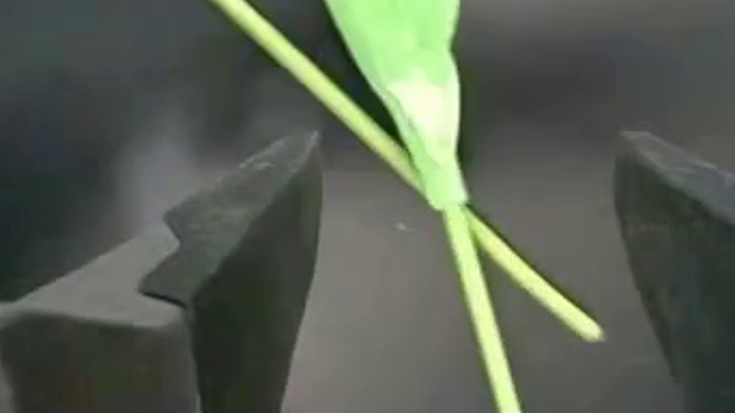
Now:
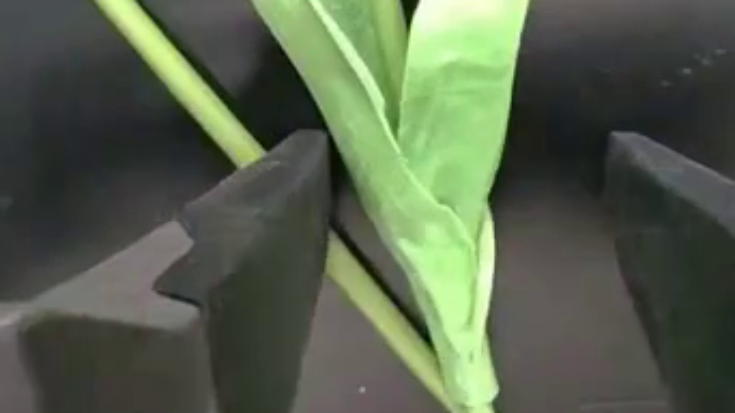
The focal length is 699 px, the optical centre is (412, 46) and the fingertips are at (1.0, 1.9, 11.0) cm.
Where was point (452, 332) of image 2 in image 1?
[428, 150]
